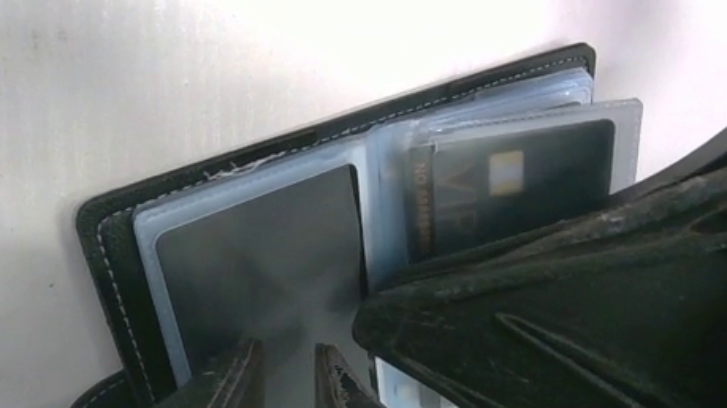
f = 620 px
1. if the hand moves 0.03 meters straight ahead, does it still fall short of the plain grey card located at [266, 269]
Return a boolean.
false
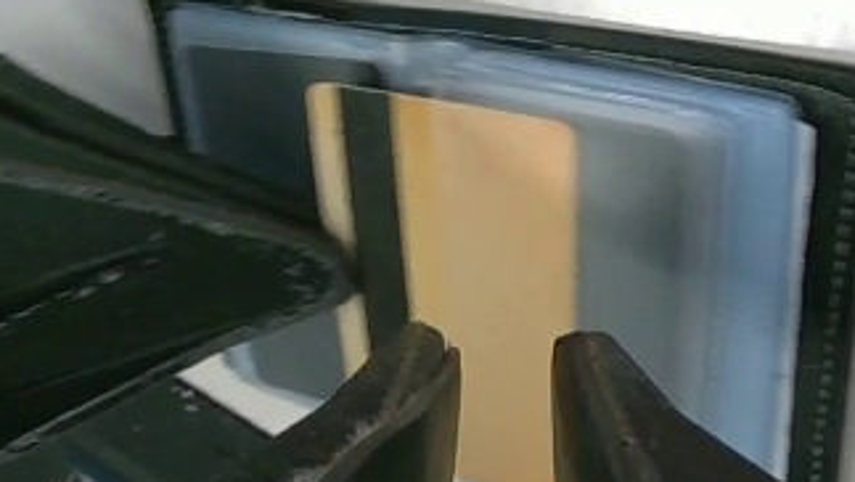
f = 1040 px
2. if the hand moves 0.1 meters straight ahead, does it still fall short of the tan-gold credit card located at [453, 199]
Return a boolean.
false
